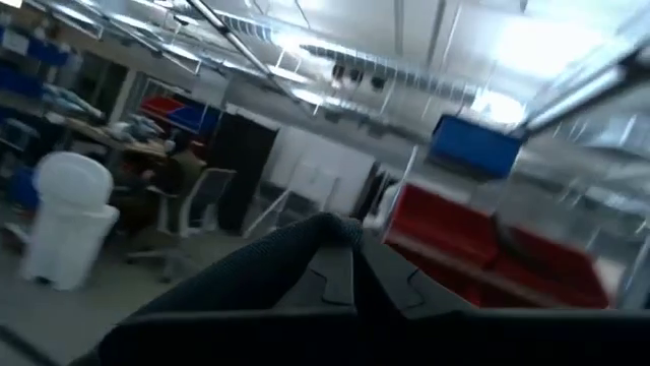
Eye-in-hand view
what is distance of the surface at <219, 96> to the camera approx. 395.1 cm
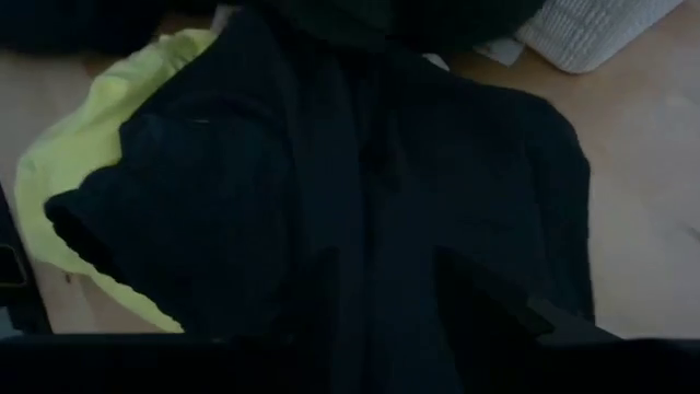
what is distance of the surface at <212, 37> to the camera approx. 33.0 cm
